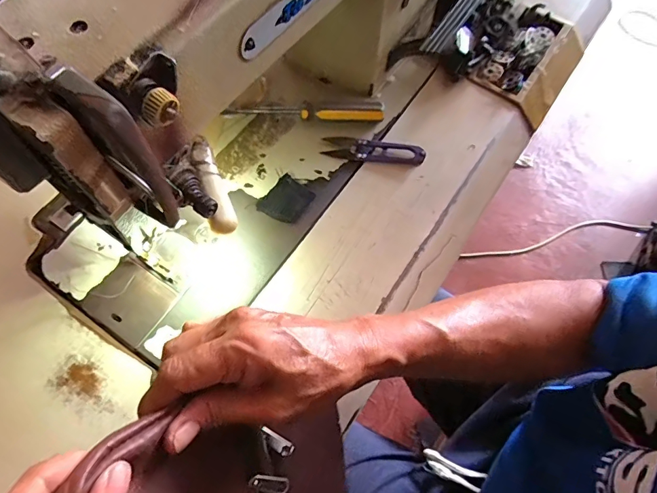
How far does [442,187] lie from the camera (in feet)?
1.387

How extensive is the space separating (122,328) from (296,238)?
6.52 inches

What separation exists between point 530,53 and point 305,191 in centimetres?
30.8

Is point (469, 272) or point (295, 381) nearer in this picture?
point (295, 381)

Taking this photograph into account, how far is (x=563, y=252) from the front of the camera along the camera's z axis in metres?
1.257

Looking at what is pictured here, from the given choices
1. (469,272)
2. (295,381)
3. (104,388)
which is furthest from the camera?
(469,272)

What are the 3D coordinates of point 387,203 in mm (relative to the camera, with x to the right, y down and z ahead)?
(57, -42, 414)

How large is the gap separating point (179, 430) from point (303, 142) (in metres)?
0.298

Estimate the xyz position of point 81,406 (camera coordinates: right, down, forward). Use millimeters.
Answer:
(-191, 123, 326)

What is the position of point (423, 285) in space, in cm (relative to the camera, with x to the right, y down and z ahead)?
(8.7, 3.6, 39.5)

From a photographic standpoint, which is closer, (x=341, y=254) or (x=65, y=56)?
(x=65, y=56)

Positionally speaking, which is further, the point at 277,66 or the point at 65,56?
the point at 277,66

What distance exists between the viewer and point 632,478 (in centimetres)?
25.7

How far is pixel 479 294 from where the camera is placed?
33.0cm

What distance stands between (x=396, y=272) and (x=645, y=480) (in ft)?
0.702

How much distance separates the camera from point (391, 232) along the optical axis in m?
0.402

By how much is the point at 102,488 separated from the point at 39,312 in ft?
0.760

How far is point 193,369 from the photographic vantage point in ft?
0.709

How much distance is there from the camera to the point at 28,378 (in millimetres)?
333

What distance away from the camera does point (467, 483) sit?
44.9 centimetres

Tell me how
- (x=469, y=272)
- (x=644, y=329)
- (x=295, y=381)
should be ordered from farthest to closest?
1. (x=469, y=272)
2. (x=644, y=329)
3. (x=295, y=381)

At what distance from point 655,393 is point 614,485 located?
63 millimetres

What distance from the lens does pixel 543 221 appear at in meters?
1.285
